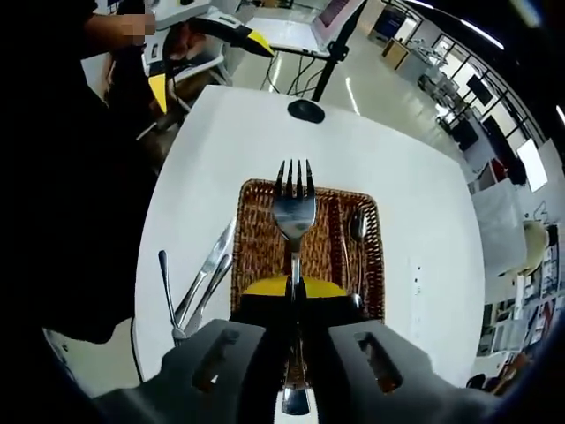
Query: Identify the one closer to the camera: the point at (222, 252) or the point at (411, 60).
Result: the point at (222, 252)
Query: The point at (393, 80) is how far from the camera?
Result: roughly 298.6 cm
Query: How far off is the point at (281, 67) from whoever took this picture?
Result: roughly 196.8 cm
